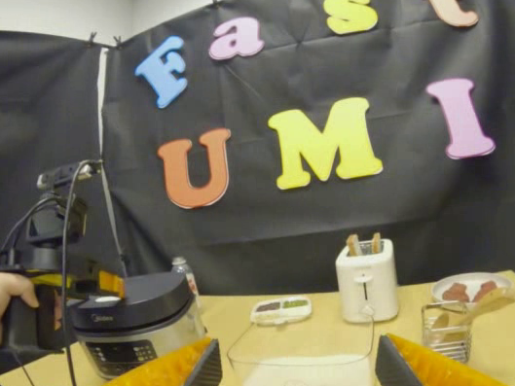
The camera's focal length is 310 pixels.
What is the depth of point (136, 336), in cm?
42.7
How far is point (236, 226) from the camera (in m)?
1.094
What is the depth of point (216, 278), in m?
1.114
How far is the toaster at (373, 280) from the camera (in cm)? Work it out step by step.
Actual span: about 12.7 cm
Edges: (338, 284), (396, 278)
Apparent span = sqrt((396 - 338)^2 + (284 - 278)^2) = 58 px
Depth = focal length * actual span / apparent span = 310 * 12.7 / 58 = 67.9 cm
